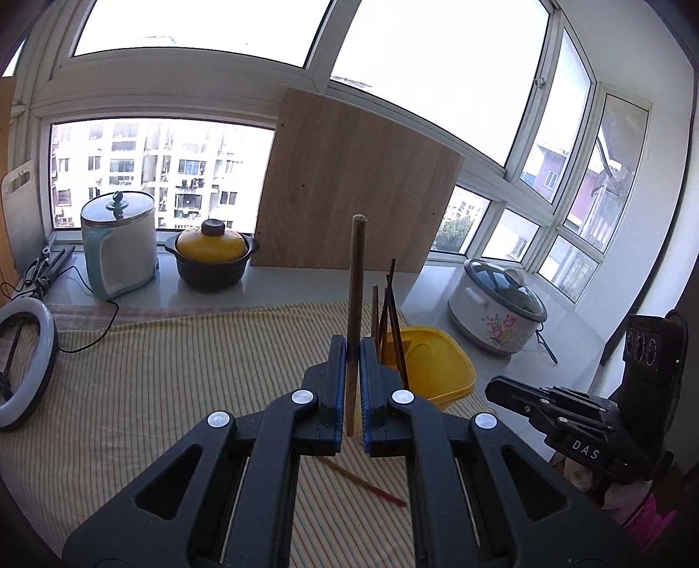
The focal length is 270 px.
pixel column 140, row 313 z-depth - 36.1 cm.
depth to pixel column 399, row 417 - 7.4 cm.
pixel column 363, row 486 depth estimate - 26.3 cm.
Euclidean pixel column 140, row 313–pixel column 399, row 417 - 47.7 cm.
d(pixel column 418, row 181, pixel column 538, row 305) - 46.8 cm.
additional distance pixel column 418, row 181 beyond pixel column 538, row 305 - 11.5 cm.
pixel column 378, row 237 camera distance - 73.3 cm.
